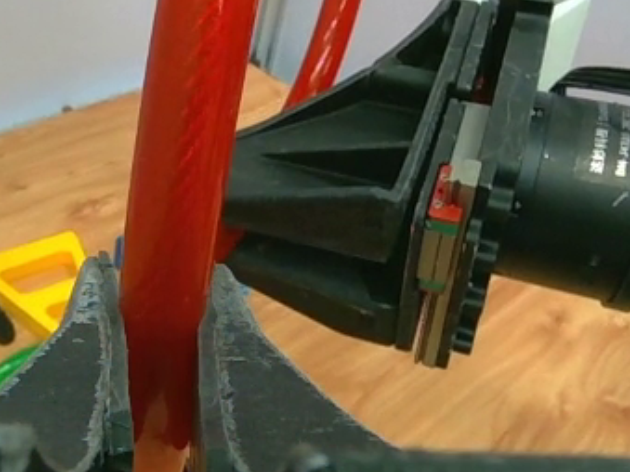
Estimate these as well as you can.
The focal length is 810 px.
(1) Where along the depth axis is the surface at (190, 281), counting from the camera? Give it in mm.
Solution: 105 mm
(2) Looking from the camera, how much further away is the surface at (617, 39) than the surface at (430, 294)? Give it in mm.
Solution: 569 mm
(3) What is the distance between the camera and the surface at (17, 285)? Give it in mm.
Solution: 621 mm
